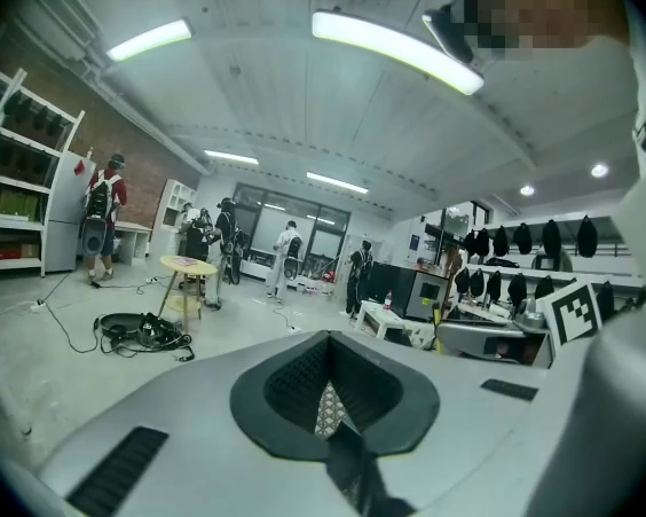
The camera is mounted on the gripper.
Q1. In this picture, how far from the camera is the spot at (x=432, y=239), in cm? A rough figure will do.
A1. Somewhere near 527 centimeters.

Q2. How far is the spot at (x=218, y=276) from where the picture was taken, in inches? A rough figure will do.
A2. 90 inches from the camera.

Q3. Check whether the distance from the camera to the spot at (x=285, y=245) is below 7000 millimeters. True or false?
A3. true

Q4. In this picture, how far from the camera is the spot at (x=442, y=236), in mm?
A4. Approximately 5310 millimeters.

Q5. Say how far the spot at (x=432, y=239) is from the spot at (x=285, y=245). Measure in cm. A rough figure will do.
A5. 489 centimeters or so.

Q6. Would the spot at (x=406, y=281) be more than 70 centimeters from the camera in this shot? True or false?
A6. true

